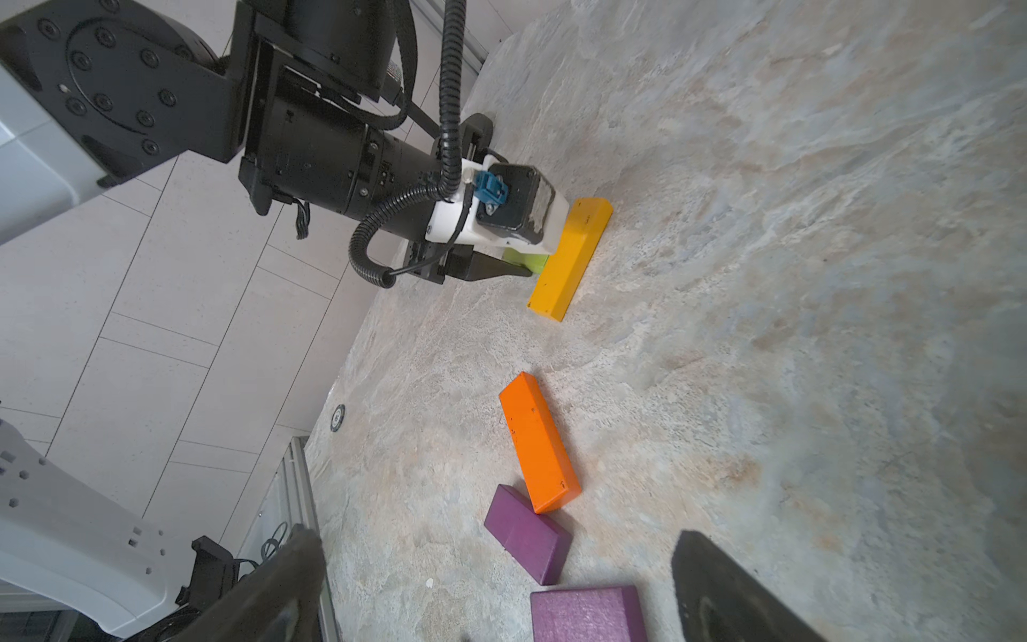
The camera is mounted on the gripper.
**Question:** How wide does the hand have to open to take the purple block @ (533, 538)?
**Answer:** The purple block @ (533, 538): about 3.3 cm.

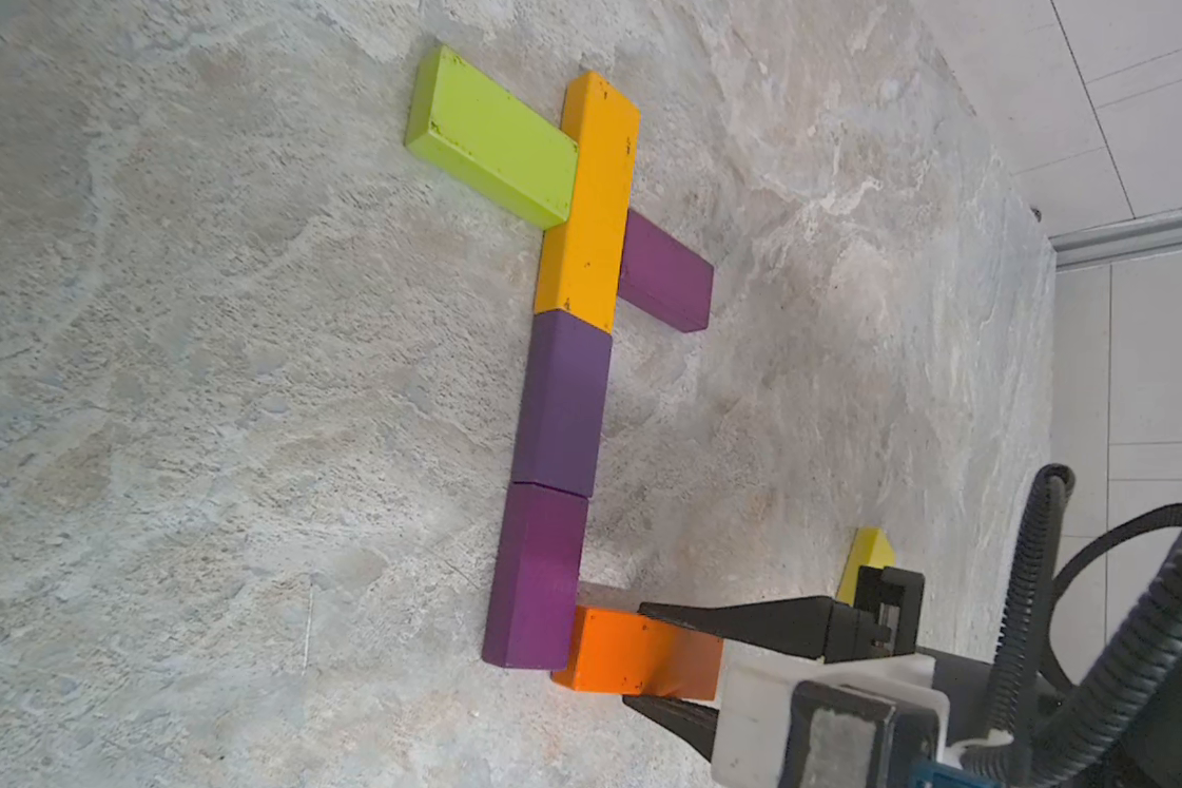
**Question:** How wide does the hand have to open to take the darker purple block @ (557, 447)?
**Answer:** The darker purple block @ (557, 447): about 3.0 cm.

